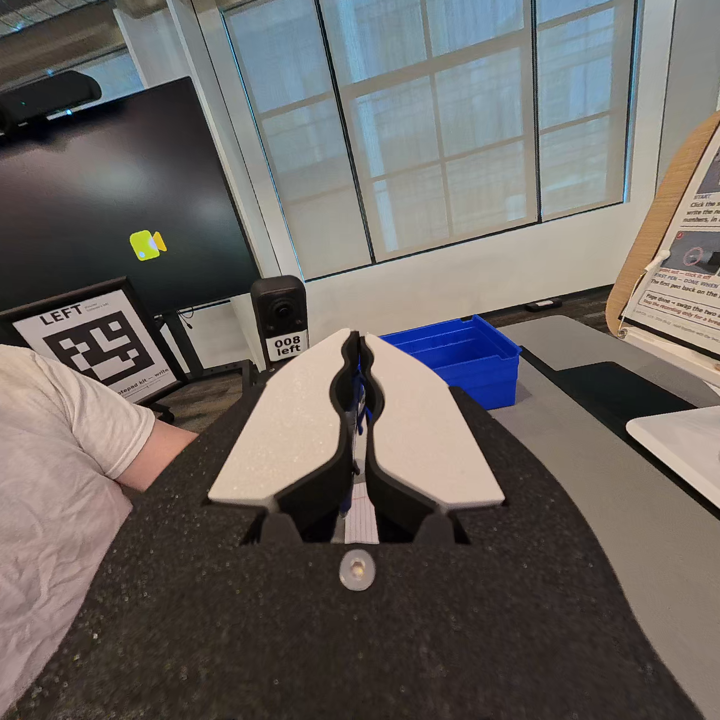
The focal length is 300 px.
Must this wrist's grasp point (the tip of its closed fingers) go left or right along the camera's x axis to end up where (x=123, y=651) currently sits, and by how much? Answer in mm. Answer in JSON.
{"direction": "left", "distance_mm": 31}

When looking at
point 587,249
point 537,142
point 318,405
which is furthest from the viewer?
point 587,249

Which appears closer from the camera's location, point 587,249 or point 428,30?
point 428,30

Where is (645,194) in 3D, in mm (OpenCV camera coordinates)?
(2458, -1428, 2600)

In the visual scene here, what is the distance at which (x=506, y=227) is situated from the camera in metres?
2.791

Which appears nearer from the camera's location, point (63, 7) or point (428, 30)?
point (63, 7)

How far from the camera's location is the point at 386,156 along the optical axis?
102.32 inches

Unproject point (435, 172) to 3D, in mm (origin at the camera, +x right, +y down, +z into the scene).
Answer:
(663, -1640, 2639)

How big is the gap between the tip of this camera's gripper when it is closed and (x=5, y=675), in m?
0.439

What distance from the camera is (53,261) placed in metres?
1.578

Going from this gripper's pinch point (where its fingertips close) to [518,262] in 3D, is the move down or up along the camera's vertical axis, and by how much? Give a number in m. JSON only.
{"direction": "up", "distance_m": 0.905}

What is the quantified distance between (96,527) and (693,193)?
0.750m

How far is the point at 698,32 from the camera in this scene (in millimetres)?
2054

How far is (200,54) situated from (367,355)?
3159 mm

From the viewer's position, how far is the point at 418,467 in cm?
6.9

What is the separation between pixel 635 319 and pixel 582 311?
9.147 feet

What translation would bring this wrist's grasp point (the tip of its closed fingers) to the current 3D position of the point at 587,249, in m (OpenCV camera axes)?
(2.088, -1.001, 2.634)

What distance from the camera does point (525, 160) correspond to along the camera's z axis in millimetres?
2588

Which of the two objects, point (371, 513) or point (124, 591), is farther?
point (371, 513)

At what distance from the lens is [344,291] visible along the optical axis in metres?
2.966

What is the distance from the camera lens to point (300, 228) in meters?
2.816

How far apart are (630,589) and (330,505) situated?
12.87 inches

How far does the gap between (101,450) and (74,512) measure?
7.3 centimetres

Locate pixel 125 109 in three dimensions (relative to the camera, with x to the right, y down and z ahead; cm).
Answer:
(-106.6, -113.8, 137.3)

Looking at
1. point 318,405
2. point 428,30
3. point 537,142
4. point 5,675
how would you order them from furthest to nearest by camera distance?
point 537,142 → point 428,30 → point 5,675 → point 318,405

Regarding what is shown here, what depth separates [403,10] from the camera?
7.355 feet

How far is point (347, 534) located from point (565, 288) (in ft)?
11.028
